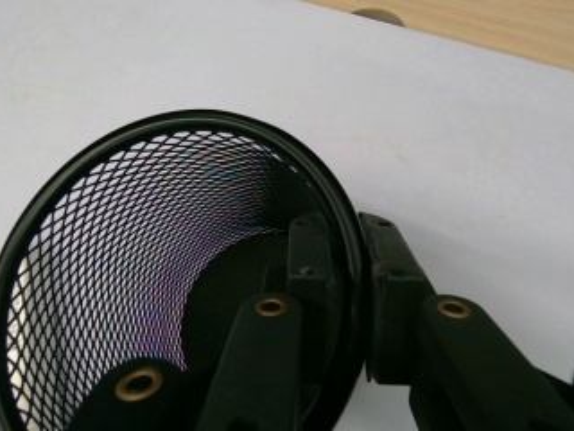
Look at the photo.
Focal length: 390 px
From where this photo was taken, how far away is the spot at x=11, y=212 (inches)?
9.0 in.

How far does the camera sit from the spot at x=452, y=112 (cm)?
21.6 cm.

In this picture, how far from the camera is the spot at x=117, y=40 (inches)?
10.9 in.

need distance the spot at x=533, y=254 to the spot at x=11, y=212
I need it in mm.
280 mm.

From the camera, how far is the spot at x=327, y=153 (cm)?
21.7 cm.

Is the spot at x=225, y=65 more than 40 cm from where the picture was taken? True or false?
False.

